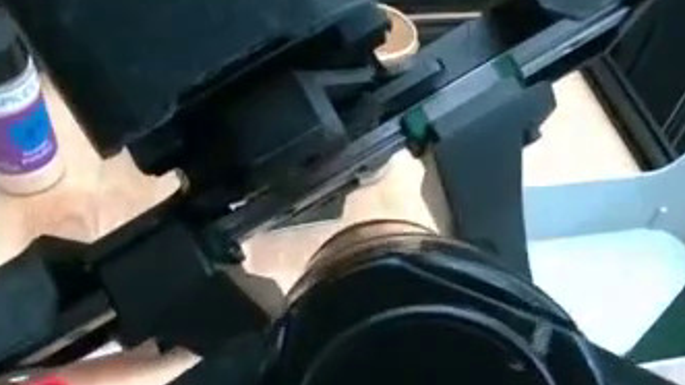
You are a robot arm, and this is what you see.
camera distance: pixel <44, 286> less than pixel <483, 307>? no
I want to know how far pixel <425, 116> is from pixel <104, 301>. 8.1 cm
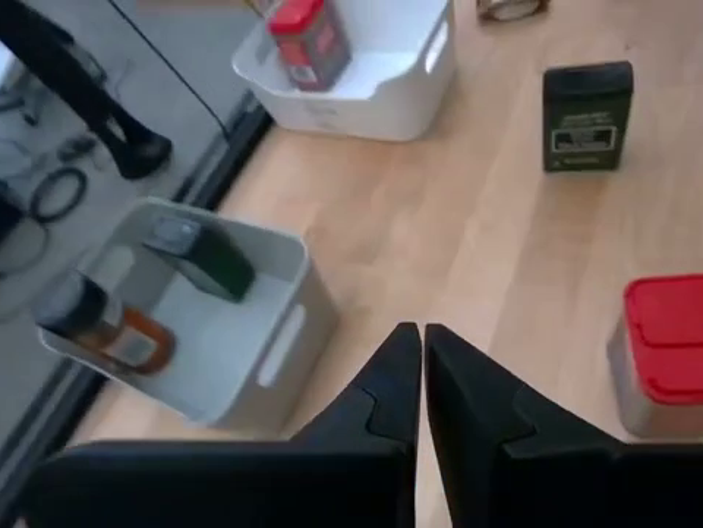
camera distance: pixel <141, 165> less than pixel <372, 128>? no
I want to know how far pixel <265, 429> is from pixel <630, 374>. 22.9 cm
